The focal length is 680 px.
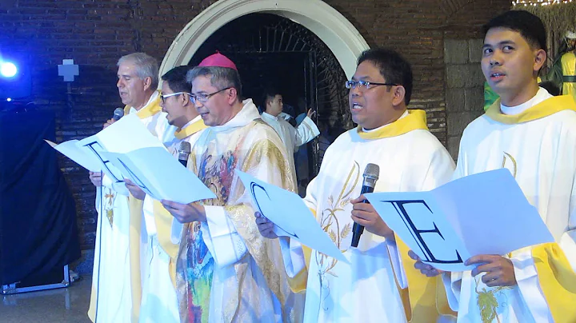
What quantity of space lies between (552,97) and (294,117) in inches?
291

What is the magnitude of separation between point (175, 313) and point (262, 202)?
1.39 meters

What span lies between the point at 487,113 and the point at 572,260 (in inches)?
21.6

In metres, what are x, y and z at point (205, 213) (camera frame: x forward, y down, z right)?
(2.91, 0.22, -0.35)

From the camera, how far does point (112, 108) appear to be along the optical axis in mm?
7199

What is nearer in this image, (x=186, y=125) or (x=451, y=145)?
(x=186, y=125)

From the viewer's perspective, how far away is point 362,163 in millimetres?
2547

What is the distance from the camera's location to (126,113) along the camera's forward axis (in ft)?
15.6

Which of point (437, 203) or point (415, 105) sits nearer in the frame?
point (437, 203)

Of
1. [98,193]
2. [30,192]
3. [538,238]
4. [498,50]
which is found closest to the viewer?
[538,238]

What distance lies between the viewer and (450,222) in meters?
1.72

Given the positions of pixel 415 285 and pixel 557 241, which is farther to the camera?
pixel 415 285

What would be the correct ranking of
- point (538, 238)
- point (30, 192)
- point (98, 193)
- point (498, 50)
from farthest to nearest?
point (30, 192) > point (98, 193) > point (498, 50) > point (538, 238)

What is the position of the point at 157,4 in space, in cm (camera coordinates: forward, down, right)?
(736, -170, -142)

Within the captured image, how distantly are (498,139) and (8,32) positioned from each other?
6013 millimetres

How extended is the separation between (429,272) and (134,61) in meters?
2.91

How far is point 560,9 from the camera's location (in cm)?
848

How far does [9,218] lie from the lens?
6484mm

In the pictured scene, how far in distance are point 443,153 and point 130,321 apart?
8.32 ft

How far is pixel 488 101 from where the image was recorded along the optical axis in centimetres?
864

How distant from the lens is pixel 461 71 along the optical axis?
8.65 m

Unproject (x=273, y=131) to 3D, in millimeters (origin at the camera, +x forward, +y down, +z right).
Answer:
(3139, -139, -68)

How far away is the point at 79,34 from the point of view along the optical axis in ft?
23.2
